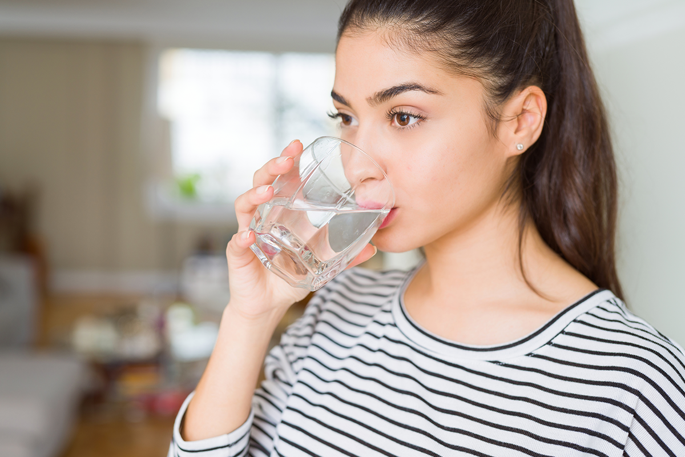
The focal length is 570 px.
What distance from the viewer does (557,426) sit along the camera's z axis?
722mm

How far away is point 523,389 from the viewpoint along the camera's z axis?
0.77 m

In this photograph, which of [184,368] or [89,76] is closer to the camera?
[184,368]

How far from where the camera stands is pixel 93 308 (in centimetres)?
569

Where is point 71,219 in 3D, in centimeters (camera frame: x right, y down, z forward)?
(-305, -11, 642)

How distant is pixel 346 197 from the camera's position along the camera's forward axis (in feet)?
2.44

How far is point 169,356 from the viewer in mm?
3160

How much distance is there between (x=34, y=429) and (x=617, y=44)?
235cm

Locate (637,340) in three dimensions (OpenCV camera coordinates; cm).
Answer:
(37, 14, 72)

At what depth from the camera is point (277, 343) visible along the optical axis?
3.79 m

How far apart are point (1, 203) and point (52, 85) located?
1.43 meters

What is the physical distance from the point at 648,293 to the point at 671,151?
241mm

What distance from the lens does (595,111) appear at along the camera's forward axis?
0.92 meters

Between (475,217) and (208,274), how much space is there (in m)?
4.13

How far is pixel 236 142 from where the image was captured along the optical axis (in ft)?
21.5

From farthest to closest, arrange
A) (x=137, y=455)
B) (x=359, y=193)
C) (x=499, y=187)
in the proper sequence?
(x=137, y=455), (x=499, y=187), (x=359, y=193)

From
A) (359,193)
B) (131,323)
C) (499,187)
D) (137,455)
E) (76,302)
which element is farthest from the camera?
(76,302)

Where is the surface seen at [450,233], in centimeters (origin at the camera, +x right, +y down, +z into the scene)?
(18, 1, 94)

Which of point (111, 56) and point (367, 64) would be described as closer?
point (367, 64)

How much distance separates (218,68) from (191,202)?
1561mm

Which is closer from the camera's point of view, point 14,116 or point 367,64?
point 367,64

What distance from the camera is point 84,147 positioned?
21.0 feet

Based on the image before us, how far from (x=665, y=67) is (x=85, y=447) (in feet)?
9.25
